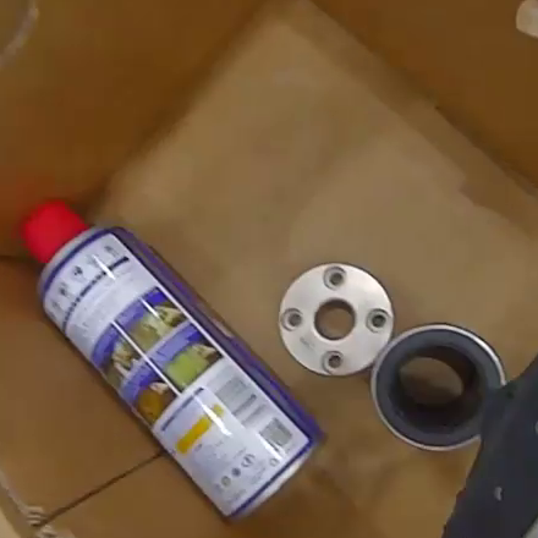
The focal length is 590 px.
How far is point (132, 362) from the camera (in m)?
0.288
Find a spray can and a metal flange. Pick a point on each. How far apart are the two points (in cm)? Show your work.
Spray can: at (170, 367), depth ≈ 28.2 cm
Metal flange: at (335, 319), depth ≈ 30.3 cm
Difference across the image ≈ 8.7 cm
Depth difference = 30.3 - 28.2 = 2.1 cm
Distance = √(difference across the image² + depth difference²) = √(8.7² + 2.1²) = 8.9 cm
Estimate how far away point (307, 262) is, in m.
0.318
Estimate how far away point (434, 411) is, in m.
0.256
